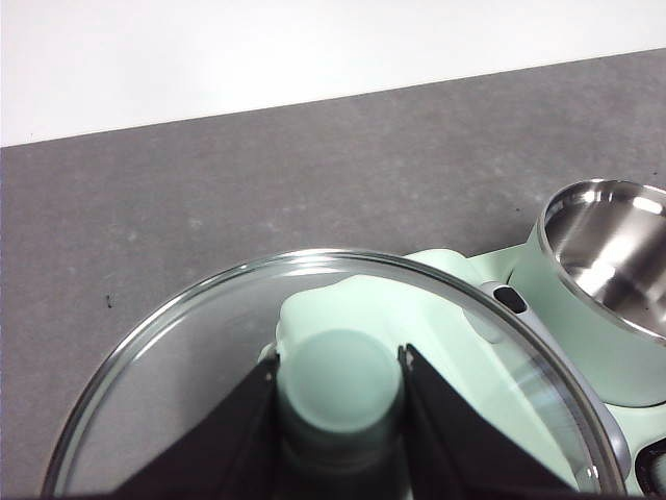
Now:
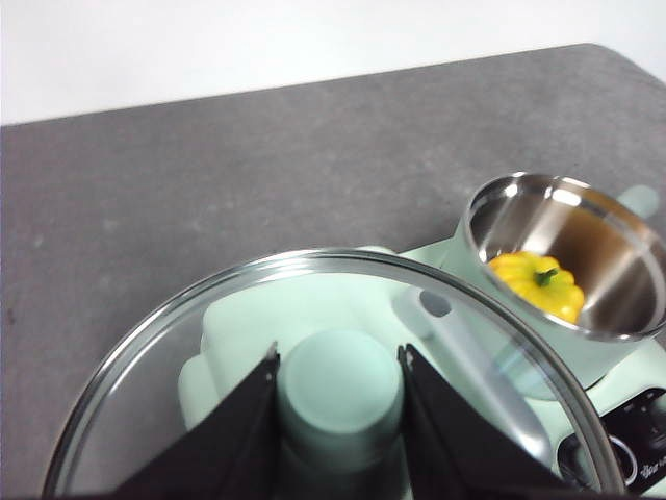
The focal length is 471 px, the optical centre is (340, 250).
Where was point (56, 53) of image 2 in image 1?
[151, 65]
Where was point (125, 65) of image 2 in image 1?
[210, 76]
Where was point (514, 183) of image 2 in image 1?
[593, 189]
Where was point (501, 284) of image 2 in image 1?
[576, 290]
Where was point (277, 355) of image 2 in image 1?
on the gripper
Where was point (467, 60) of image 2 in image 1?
[539, 67]
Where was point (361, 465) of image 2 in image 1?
moved
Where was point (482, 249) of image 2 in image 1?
[556, 255]
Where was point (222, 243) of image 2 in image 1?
[295, 243]
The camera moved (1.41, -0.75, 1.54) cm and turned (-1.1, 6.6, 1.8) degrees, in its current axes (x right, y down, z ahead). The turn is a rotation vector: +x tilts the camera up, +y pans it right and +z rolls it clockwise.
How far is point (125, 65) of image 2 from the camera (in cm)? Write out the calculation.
Match in image 1: (210, 76)
Lens distortion: small
Without the rotation = (210, 76) rotated by (1.1, -6.6, -1.8) degrees = (142, 64)
Parallax in x = 142 − 125 = 17 px
Pixels from centre = 142 − 340 = -198 px
Depth = (focal length × move right − pixels from centre × move ahead) / parallax = (471 × 1.41 − (-198) × 1.54) / 17 = (664.11 − (-304.92)) / 17 = 969.03 / 17 = 57.0 cm
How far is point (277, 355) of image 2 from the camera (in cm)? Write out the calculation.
Match in image 1: it moves with the camera, so can't triangulate
Estimated depth ≈ 11.6 cm
